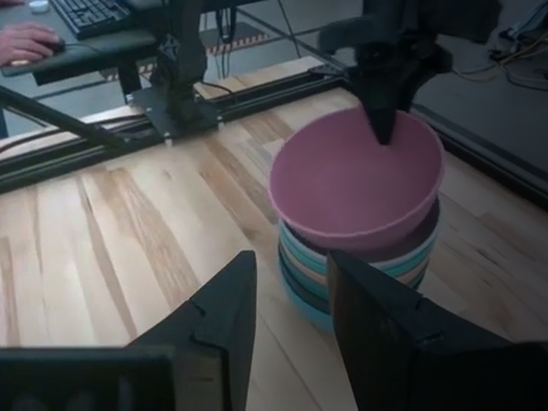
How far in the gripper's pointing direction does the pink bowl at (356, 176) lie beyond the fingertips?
About 303 millimetres

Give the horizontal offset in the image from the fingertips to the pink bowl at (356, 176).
99 millimetres to the right

